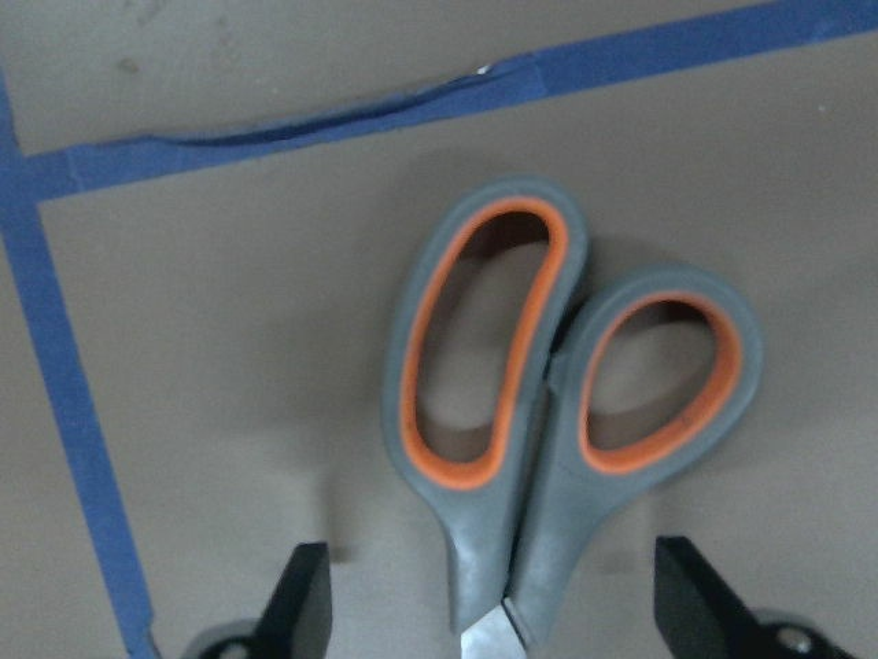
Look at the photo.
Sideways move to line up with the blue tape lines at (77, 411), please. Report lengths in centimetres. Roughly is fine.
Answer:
Probably 10 centimeters to the left.
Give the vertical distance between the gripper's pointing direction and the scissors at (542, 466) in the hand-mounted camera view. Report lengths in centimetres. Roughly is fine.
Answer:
It's 3 centimeters up.
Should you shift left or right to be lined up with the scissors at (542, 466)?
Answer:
My answer: right.
